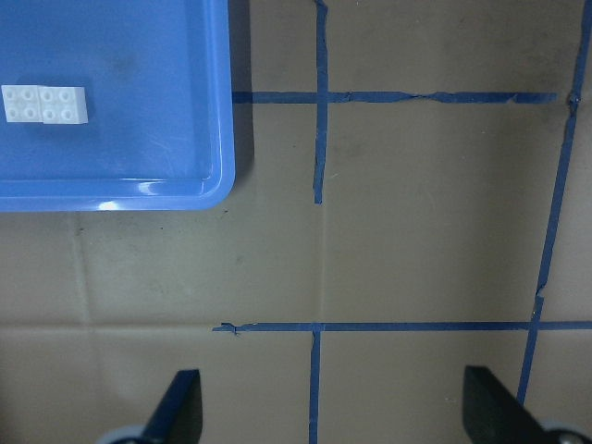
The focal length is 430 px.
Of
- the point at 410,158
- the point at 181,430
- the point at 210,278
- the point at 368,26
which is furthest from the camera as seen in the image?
the point at 210,278

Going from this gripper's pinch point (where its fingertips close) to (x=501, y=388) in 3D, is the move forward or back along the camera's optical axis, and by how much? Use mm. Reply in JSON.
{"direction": "back", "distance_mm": 33}

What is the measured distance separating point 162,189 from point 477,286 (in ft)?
1.112

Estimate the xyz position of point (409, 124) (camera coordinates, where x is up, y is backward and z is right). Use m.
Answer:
(0.093, -0.409, 0.106)

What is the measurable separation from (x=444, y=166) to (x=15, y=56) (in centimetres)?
41.3

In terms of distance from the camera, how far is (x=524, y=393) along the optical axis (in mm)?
498

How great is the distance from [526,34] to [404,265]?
9.56 inches

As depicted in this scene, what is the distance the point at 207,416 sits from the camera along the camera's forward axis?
500 mm

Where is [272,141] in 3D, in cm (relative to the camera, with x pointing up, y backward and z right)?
(7.7, -41.2, -2.4)

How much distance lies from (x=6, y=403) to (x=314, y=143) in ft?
1.513

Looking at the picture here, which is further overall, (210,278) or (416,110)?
(210,278)

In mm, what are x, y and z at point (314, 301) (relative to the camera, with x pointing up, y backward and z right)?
(-85, -461, 18)

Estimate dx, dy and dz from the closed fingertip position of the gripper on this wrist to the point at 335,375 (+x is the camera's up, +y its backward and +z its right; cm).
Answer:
(-11.5, -32.6, 3.0)

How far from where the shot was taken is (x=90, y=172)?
1.374 ft

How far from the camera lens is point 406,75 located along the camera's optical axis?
1.300 ft

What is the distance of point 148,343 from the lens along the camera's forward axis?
1.552 feet

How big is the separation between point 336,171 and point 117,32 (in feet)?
0.770

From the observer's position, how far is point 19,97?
14.91 inches

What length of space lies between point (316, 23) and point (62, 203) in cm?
28.4

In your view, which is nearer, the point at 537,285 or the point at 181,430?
the point at 181,430

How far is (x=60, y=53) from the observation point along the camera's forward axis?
38.8 centimetres

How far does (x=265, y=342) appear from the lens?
1.555 ft

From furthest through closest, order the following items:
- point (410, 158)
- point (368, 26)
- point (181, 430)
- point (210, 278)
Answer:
1. point (210, 278)
2. point (410, 158)
3. point (368, 26)
4. point (181, 430)

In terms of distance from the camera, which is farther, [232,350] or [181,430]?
[232,350]

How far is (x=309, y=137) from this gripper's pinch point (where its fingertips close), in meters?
0.287

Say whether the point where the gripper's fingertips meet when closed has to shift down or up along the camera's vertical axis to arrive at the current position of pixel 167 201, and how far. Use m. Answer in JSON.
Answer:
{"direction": "up", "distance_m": 0.077}

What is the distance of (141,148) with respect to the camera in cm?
41.3
